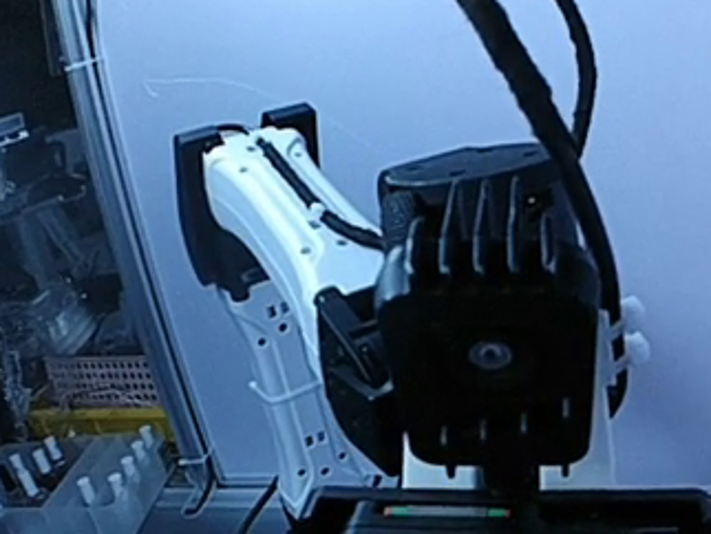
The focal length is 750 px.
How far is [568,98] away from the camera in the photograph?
0.651 metres

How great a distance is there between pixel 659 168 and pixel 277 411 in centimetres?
40.7

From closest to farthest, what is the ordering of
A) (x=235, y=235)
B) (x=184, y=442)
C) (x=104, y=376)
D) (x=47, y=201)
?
1. (x=235, y=235)
2. (x=184, y=442)
3. (x=47, y=201)
4. (x=104, y=376)

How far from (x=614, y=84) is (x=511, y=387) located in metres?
0.591

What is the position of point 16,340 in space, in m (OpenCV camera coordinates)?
(-0.506, 0.101, 1.038)

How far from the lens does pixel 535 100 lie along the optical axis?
0.422 feet

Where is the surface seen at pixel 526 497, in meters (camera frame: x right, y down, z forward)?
(0.039, 0.053, 0.164)

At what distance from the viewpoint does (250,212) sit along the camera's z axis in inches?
16.32

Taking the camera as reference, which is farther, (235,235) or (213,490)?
(213,490)

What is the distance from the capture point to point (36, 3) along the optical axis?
828 mm

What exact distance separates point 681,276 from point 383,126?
32.2cm

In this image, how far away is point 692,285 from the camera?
0.678m

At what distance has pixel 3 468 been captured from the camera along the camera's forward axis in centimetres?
92.2

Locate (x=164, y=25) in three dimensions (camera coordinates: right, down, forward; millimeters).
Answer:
(-196, -243, 718)

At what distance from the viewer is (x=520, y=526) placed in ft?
0.514

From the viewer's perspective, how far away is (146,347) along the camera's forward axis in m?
0.833

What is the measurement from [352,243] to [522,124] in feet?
1.191

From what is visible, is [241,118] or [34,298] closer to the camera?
[241,118]

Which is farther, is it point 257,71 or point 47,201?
point 47,201

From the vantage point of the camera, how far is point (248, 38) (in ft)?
2.309

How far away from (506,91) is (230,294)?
322 mm

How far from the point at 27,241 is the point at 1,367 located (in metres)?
0.401

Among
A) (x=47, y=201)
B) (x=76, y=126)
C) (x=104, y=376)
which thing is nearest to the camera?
(x=76, y=126)
